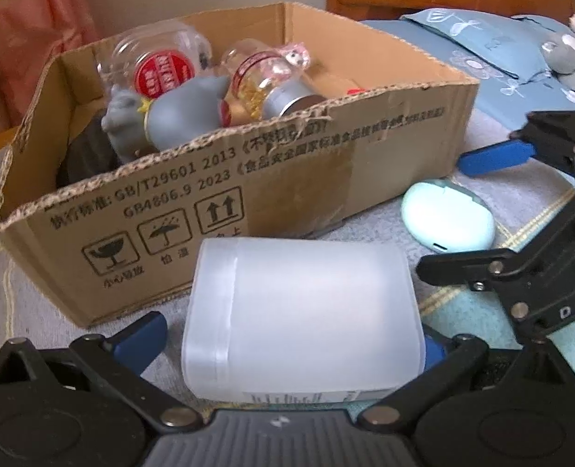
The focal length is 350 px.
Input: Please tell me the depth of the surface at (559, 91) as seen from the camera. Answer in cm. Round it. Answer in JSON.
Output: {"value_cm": 67}
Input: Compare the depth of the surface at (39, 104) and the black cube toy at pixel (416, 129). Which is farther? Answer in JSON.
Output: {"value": null}
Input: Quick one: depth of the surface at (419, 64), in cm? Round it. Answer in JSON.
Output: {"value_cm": 20}
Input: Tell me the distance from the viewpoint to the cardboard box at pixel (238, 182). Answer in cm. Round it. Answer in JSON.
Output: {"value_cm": 13}
